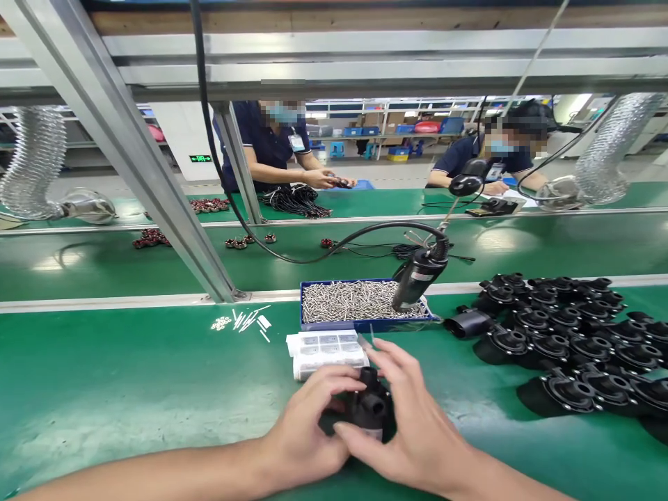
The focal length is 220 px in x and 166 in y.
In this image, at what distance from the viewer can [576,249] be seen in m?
0.798

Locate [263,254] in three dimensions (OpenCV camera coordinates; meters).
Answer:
(-0.228, 0.015, 0.681)

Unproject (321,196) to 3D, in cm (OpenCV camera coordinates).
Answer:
(-7.2, -40.0, 122.7)

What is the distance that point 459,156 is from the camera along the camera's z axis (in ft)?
4.162

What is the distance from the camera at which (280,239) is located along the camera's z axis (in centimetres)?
72.6

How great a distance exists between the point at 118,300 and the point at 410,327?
64.0cm

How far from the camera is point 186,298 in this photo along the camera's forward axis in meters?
0.473

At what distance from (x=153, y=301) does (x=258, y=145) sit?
0.788 meters

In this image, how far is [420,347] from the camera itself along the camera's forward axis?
0.399 meters

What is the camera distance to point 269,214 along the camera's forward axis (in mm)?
906

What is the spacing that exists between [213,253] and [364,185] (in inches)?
60.52

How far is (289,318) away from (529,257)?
86.4 centimetres

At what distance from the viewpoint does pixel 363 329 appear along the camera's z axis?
0.384 m

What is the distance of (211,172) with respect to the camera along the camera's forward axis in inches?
128.99

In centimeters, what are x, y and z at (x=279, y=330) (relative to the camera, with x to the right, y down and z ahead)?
(-10.5, 20.3, 40.6)

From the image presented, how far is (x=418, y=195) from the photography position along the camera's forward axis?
123.2 cm
